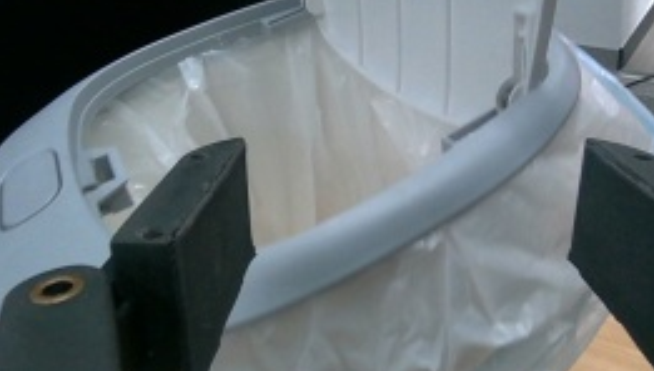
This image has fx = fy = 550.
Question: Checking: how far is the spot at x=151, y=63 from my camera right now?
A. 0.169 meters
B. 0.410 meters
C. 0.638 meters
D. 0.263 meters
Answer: D.

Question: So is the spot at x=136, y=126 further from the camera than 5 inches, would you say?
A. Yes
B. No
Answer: A.

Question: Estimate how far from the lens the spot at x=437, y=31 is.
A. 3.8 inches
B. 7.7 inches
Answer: B.

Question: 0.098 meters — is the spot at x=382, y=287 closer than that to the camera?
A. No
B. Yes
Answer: A.

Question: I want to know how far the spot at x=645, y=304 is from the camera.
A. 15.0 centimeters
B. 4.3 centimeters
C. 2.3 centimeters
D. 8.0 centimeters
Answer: D.

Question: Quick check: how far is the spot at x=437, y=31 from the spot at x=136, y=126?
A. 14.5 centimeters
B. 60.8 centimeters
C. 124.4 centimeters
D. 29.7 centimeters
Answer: A.

